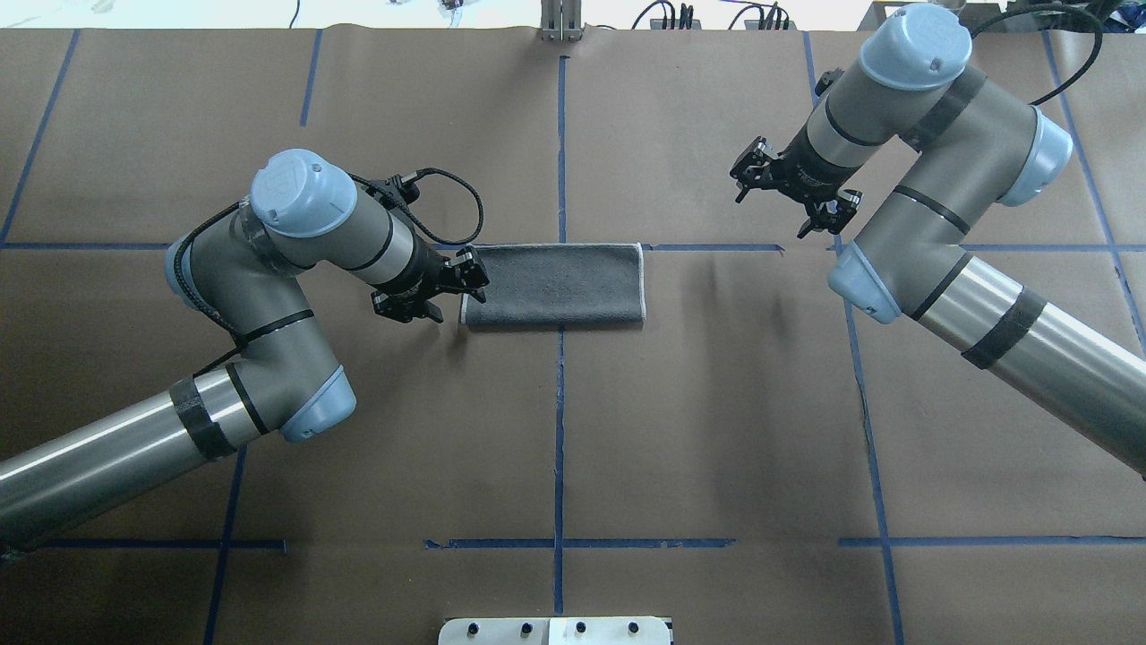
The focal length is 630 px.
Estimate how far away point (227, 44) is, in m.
1.03
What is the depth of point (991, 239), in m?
0.91
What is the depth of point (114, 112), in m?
0.98
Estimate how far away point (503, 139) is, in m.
0.97
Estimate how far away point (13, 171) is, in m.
0.93
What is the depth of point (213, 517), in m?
0.76
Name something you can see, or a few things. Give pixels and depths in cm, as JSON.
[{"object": "white base mounting plate", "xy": [503, 630], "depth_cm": 70.6}, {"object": "aluminium frame post", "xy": [560, 20], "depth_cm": 99.0}]
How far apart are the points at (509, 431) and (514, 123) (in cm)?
48.2
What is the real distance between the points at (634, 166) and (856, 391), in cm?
44.8
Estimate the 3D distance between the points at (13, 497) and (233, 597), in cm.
31.1
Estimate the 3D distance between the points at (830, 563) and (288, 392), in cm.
63.9
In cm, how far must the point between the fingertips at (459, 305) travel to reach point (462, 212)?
16.3
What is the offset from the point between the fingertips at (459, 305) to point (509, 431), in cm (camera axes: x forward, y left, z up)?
-2.9, -7.0, -16.2
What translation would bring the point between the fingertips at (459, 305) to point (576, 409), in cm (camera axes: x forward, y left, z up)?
-1.7, -15.5, -13.6
